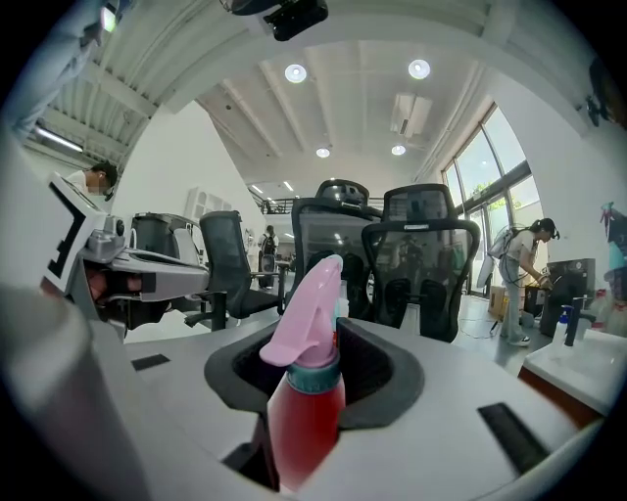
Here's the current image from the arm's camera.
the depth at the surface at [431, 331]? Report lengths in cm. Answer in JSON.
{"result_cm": 54.8}
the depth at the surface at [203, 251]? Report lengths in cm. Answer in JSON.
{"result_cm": 210.4}
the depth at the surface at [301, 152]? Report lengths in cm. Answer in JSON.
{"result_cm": 528.7}
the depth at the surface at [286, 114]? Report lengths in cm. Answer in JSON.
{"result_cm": 374.5}
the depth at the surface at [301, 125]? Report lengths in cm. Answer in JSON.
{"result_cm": 432.5}
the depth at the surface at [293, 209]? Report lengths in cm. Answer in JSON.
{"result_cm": 67.5}
